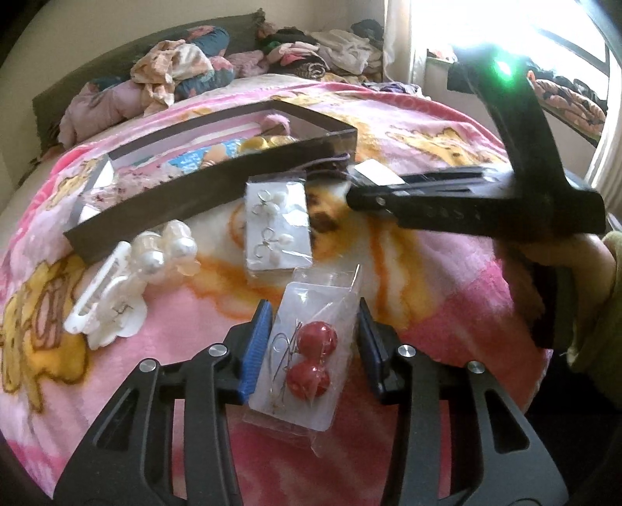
Q: What distance is pixel [298, 264] from the camera at?
A: It's about 145 millimeters away.
Q: Estimate the distance between the camera and pixel [458, 139].
A: Around 348 millimeters.
Q: I need to know: is pixel [202, 79] over 1700 millimeters from the camera? Reply YES or NO.
A: NO
Q: How far is pixel [298, 264] to pixel [458, 139]?
A: 405 millimeters
Q: I need to know: is pixel [338, 254] nearer the camera than pixel [437, 135] is? Reply YES or NO.
A: YES
Q: What's the 3D distance pixel [338, 254] to pixel [377, 266]?
A: The distance is about 27 millimeters.
